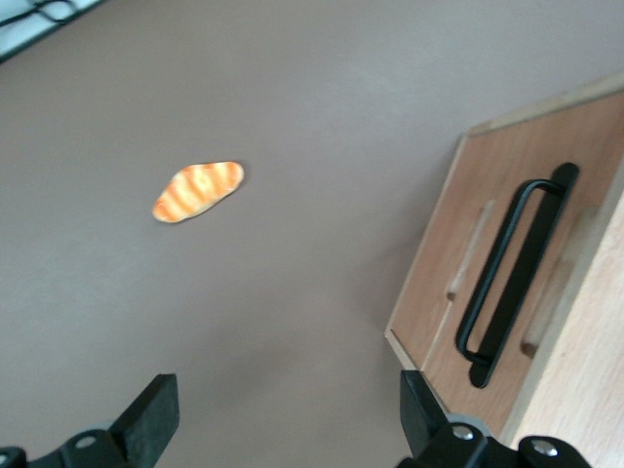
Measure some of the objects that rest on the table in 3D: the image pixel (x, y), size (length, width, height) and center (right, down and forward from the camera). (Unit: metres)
1. orange striped bread toy: [194, 189]; [0.134, 0.062, 0.034]; [-0.162, -0.063, 0.536] m

